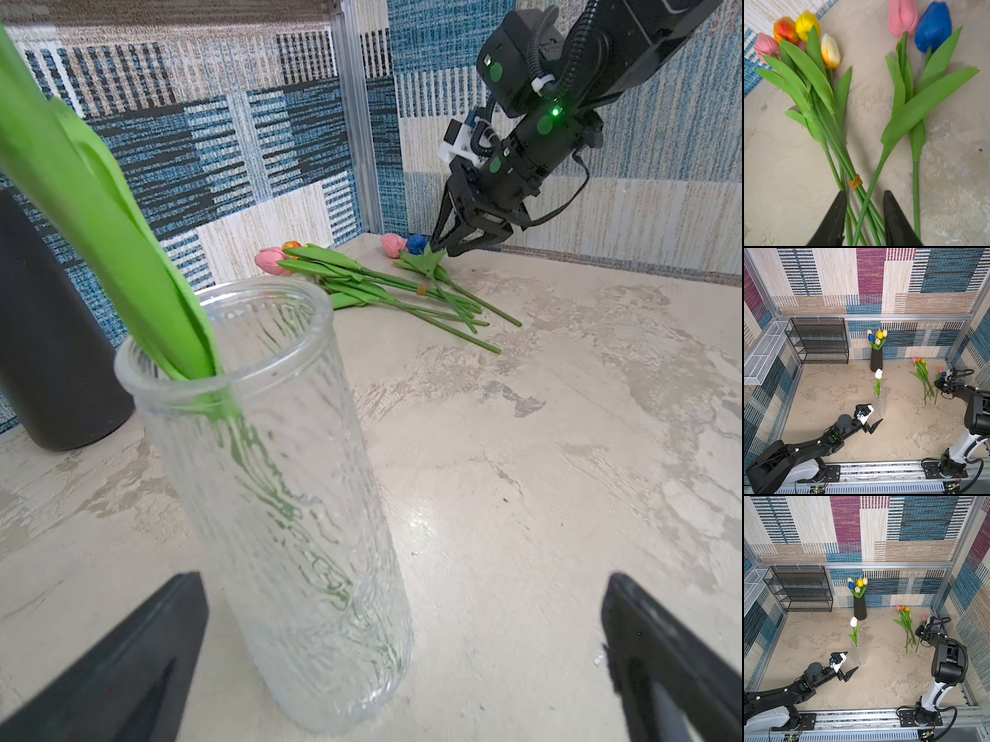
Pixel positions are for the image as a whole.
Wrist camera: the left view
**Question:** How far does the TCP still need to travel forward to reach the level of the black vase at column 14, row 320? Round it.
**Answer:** 26 centimetres

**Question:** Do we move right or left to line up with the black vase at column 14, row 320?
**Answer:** Left

